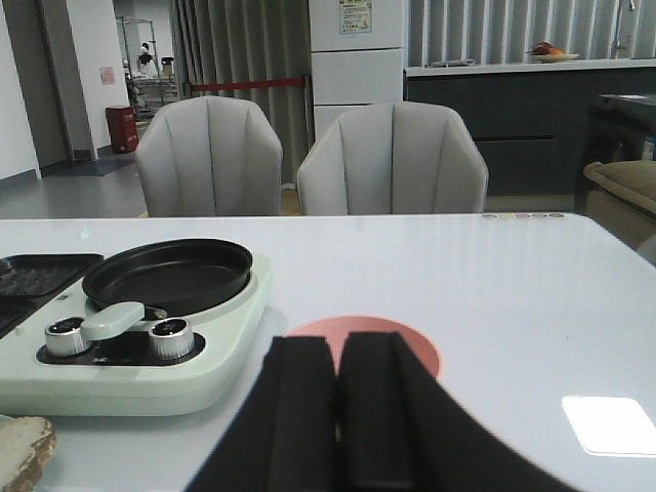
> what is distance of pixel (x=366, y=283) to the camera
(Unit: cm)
64.1 cm.
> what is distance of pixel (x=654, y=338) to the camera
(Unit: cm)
49.2 cm.
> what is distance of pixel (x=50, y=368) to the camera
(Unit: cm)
38.5 cm.
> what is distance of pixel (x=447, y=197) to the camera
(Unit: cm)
127.2 cm.
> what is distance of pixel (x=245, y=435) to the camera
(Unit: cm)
7.7 cm.
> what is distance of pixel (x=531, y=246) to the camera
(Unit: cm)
73.7 cm.
